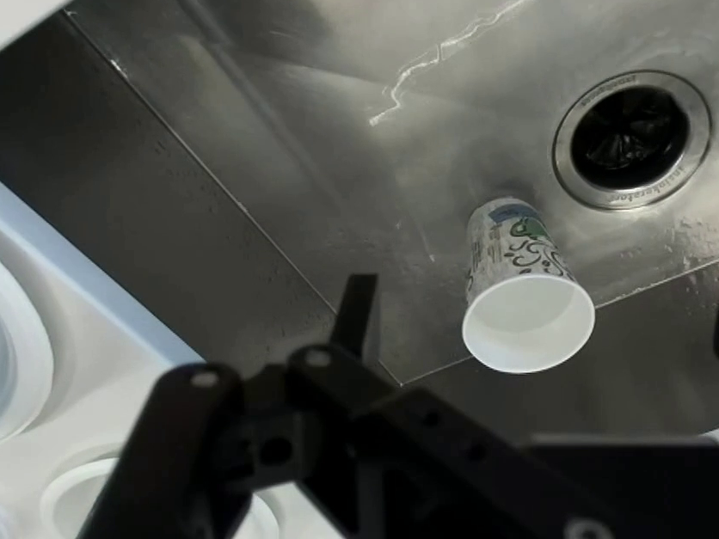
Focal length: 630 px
### The white patterned paper cup at (528,322) — depth?
around 43.2 cm

### Distance from the drain at (631,142) to the white patterned paper cup at (528,322)?
around 15.9 cm

### Please estimate the real-world length of the white patterned paper cup at (528,322), taking its longest visible dimension.
around 12.1 cm

